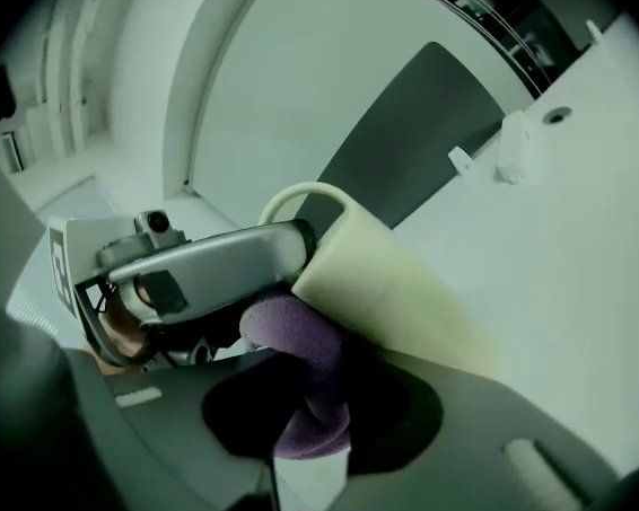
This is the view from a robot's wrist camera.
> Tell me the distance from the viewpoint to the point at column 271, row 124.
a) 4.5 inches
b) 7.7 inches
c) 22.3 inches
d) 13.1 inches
c
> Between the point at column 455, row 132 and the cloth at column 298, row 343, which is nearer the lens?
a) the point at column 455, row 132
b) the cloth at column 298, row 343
b
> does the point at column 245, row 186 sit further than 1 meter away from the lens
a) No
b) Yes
a
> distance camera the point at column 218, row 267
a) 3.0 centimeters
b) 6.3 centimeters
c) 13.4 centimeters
b
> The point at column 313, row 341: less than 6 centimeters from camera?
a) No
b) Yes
a
